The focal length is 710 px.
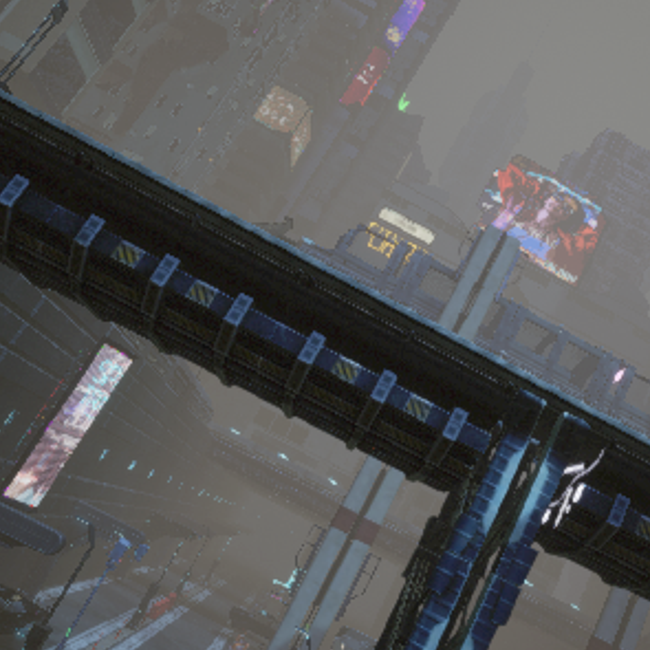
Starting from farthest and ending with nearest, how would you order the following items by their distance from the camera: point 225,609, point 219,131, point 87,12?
point 219,131, point 225,609, point 87,12

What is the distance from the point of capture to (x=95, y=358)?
2866 cm

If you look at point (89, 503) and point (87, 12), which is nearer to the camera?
point (89, 503)

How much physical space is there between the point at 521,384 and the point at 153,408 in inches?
1205

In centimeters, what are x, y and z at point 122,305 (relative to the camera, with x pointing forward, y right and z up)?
(1265, -331, 28)

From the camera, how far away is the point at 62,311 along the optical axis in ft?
79.9

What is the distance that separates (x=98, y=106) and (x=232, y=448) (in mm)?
31943

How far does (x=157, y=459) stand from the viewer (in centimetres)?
4728

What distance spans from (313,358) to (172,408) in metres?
33.3

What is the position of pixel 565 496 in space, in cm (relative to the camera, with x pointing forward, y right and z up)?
(1201, 433, -311)

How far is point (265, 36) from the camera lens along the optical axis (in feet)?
221

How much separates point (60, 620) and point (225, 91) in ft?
155

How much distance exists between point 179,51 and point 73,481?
4534 cm

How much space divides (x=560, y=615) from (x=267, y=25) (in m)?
58.9

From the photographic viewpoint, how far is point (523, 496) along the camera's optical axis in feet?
37.6

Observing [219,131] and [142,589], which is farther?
[219,131]

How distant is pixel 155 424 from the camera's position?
41.5 metres

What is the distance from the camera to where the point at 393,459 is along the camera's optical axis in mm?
12538

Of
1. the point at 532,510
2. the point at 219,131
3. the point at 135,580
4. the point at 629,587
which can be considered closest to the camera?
the point at 532,510

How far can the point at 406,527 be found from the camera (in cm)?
7333

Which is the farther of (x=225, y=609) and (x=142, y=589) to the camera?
(x=225, y=609)

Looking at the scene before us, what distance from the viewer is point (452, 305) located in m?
36.8

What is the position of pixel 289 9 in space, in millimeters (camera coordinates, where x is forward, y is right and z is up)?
(70743, -2812, 29988)
